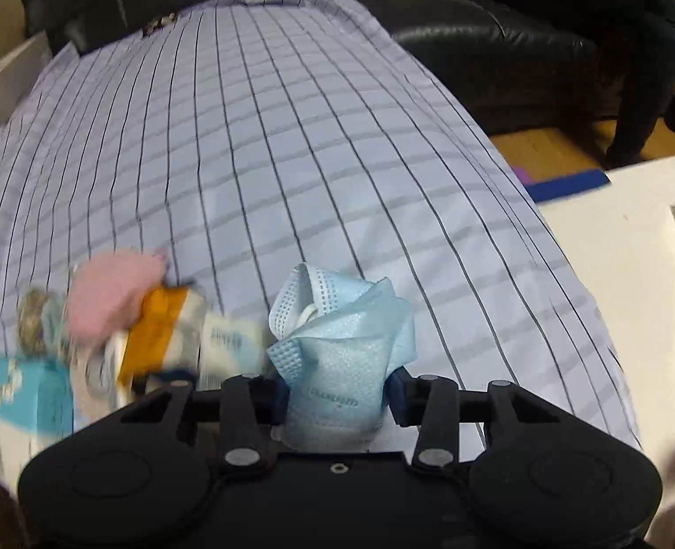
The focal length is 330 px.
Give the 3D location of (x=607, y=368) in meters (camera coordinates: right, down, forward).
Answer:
(0.213, 0.073, 0.188)

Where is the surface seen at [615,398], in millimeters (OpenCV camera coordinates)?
(212, 93, 172)

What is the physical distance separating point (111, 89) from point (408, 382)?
576 millimetres

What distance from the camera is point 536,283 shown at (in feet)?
0.676

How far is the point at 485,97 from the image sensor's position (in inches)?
22.58

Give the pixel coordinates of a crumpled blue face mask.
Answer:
(342, 344)

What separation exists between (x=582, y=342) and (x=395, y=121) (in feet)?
0.808

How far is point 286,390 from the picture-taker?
0.108m

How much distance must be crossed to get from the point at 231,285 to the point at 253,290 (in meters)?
0.018

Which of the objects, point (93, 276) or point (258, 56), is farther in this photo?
point (258, 56)

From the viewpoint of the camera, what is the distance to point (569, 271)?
0.786 feet

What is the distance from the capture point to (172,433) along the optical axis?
0.062m

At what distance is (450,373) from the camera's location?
0.187 meters

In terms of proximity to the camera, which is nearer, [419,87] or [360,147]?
[360,147]

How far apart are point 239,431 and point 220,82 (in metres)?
0.394

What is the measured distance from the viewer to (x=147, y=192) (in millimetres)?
268

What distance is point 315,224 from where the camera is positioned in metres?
0.235

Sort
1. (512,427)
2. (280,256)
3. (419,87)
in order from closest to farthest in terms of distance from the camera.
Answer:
(512,427) < (280,256) < (419,87)
